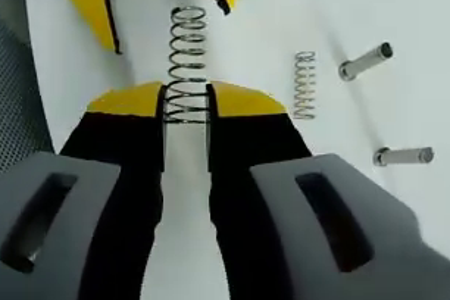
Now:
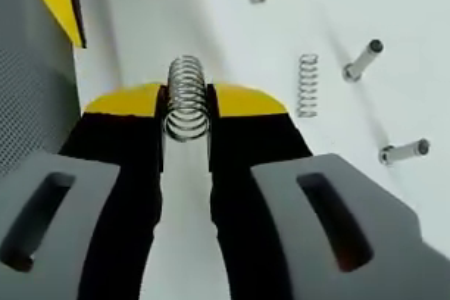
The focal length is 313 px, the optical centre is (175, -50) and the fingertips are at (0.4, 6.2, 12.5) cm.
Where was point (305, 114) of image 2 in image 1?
[303, 115]
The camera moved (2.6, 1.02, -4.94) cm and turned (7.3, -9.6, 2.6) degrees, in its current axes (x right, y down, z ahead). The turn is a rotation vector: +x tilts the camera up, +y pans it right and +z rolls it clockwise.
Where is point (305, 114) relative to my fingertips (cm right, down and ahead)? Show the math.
Match in image 1: (303, 115)
Lens distortion: significant, but it mostly cancels in the depth
Corrected for the turn = (303, 115) rotated by (-7.3, 9.6, -2.6) degrees = (394, 181)
Disparity in x = 394 - 305 = 89 px
Pixels from centre = 394 - 175 = 219 px
Depth = (focal length * move right - pixels from centre * move ahead) / disparity = (313 * 2.6 - 219 * (-4.94)) / 89 = (813.8 - (-1081.86)) / 89 = 1895.66 / 89 = 21.3 cm
Right of the camera ~ 10.7 cm
Down from the camera ~ 13.4 cm
From the fingertips = (right, down, depth) - fingertips = (10.7, 13.4, 21.3) - (0.4, 6.2, 12.5) = (10.3, 7.2, 8.8) cm
Would the fingertips close on that exact spot? no
